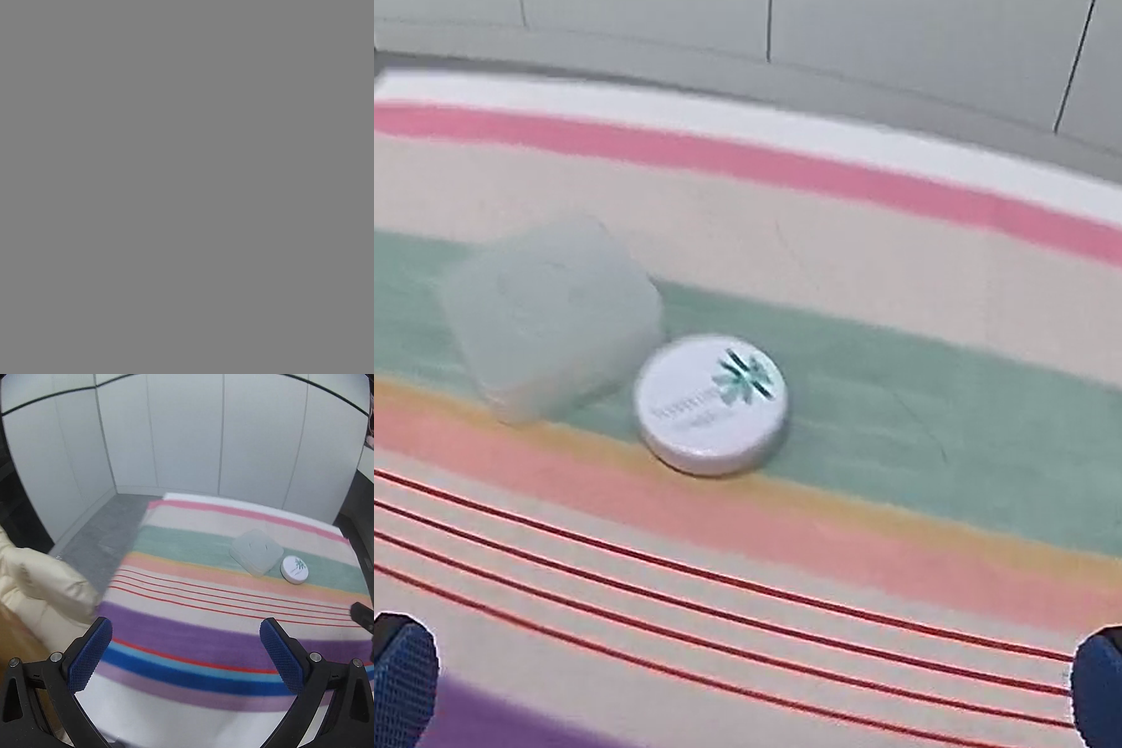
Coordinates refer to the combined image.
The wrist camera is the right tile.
**Question:** What distance separates the round flat white tin seen at column 710, row 404 from the camera?
**Answer:** 28.4 cm.

**Question:** Which one is less deep in the scene, point column 1106, row 619 or point column 538, row 69?
**Answer:** Point column 1106, row 619.

**Question:** Is the camera more than 60 cm away from point column 808, row 590? (yes/no)
**Answer:** No.

**Question:** Given point column 1005, row 467 and point column 817, row 159, return the one farther from the camera.
**Answer:** Point column 817, row 159.

